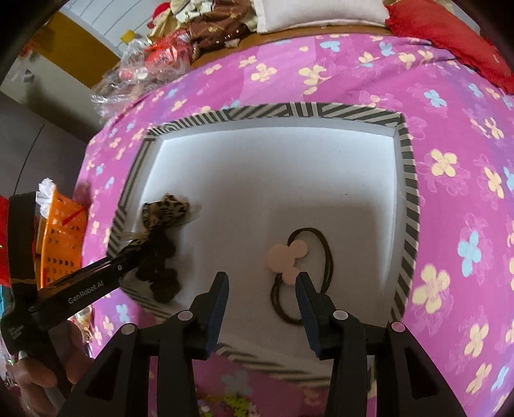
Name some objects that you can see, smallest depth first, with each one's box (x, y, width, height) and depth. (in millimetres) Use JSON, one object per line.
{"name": "black hair tie", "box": [270, 227, 63, 99], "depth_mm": 159}
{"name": "brown patterned cloth", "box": [122, 194, 67, 109], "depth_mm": 181}

